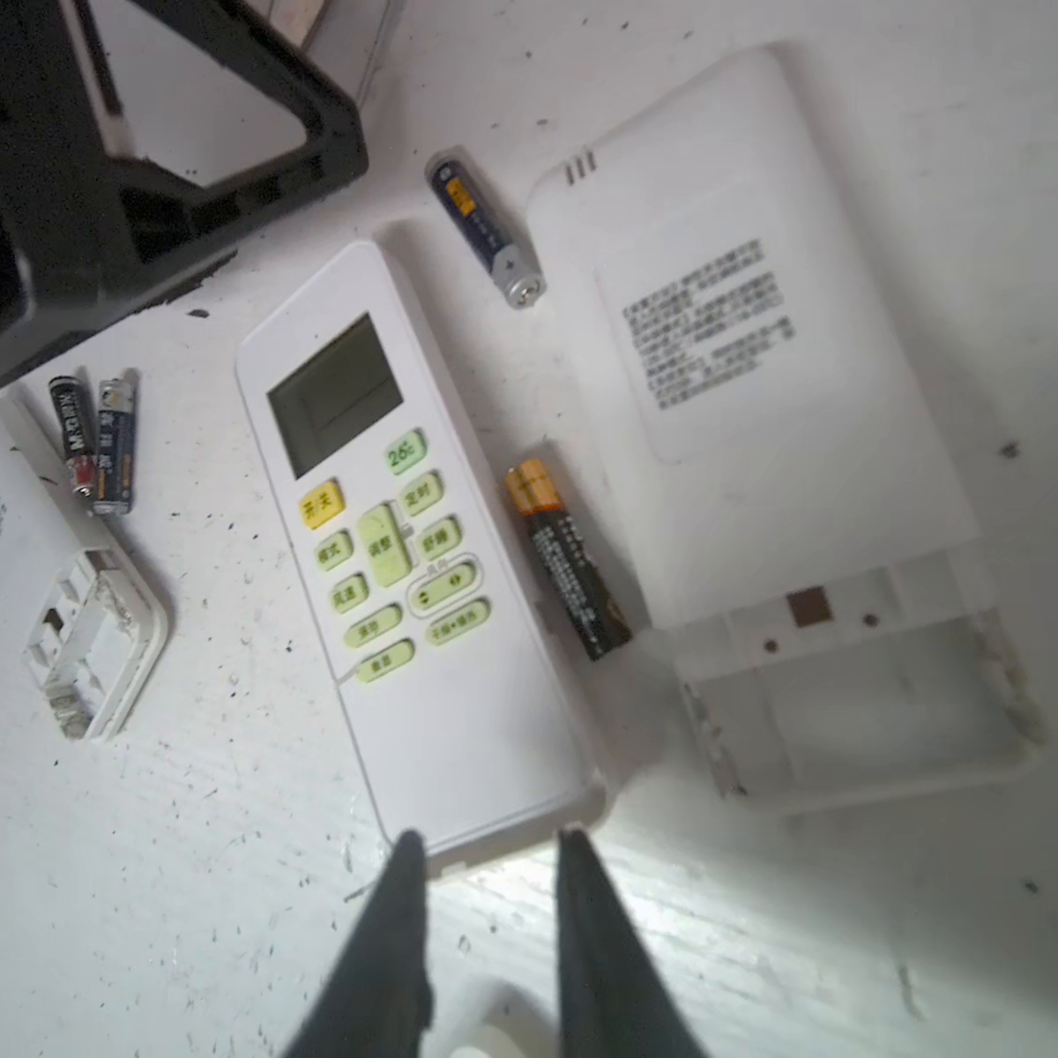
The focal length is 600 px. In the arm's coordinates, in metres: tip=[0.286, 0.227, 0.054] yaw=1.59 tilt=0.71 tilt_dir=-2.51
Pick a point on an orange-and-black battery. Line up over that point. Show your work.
Orange-and-black battery: pixel (597, 619)
Spot straight below the gripper: (547, 802)
Error right in the image ≈ 0.009 m
Error up in the image ≈ 0.034 m
Image right, in the arm's axes = (cos(yaw), sin(yaw)) = (cos(1.59), sin(1.59)) = (-0.019, 1.000)
Image up, in the arm's axes = (-sin(yaw), cos(yaw)) = (-1.000, -0.019)
Move = error right * image right + error up * image up = 0.009 * (-0.019, 1.000) + 0.034 * (-1.000, -0.019) = (-0.034, 0.008) m
Target = tip + move = (0.286, 0.227) + (-0.034, 0.008) = (0.252, 0.235) m
Length of the move = sqrt((-0.034)^2 + 0.008^2) = 0.035 m
Lined up before the move (within 0.02 m)? 0.035 >= 0.02, so no
